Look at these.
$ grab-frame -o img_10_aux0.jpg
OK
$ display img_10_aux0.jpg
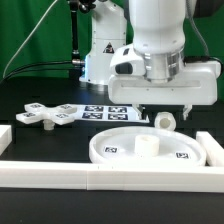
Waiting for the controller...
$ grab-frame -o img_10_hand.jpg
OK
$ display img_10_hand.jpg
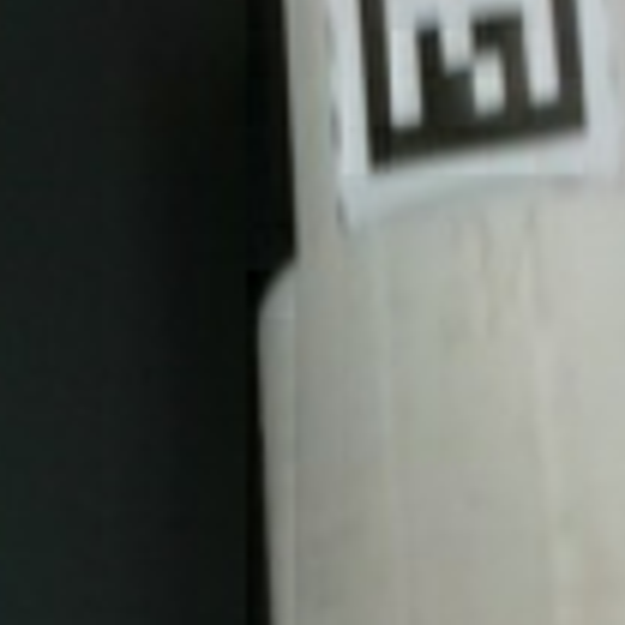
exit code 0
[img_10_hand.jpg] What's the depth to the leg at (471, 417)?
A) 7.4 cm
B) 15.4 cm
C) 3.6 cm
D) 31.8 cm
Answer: A)
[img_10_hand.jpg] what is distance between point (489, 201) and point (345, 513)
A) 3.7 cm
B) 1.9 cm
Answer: B)
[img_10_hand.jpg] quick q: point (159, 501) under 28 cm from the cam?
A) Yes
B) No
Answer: A)
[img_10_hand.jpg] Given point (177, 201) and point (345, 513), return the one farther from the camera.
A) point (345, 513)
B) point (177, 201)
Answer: B)
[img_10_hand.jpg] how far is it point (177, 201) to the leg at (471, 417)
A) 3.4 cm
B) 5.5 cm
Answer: B)
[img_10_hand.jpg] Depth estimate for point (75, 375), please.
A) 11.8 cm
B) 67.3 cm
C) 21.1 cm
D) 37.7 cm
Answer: A)
